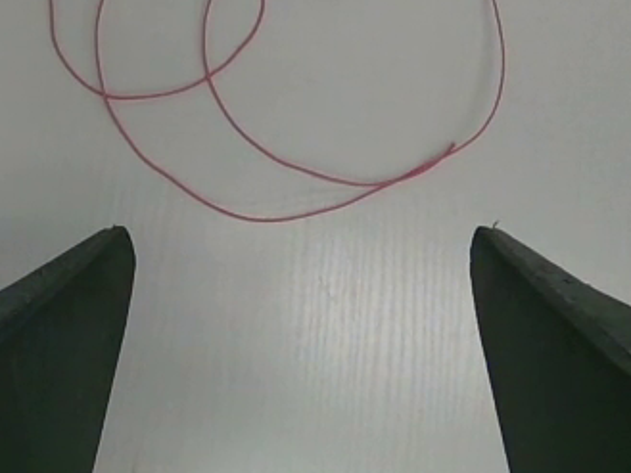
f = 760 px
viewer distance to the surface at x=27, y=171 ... 0.296 m
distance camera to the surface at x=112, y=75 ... 0.303 m
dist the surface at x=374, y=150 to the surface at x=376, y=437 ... 0.118 m
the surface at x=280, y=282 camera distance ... 0.310 m
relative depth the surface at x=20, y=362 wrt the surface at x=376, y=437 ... -0.218 m
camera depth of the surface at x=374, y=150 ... 0.320 m
